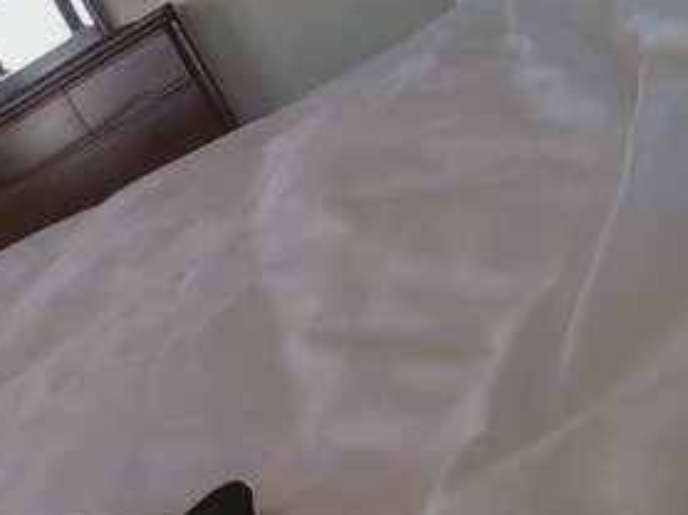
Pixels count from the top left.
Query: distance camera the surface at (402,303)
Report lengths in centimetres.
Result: 46.2 cm
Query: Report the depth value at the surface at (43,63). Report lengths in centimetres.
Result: 329.7 cm
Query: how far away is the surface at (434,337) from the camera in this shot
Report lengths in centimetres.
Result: 41.6 cm
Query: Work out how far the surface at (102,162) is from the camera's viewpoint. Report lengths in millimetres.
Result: 2958 mm
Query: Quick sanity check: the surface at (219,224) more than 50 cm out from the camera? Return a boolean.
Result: True
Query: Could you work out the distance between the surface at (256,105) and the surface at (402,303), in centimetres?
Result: 302.5 cm
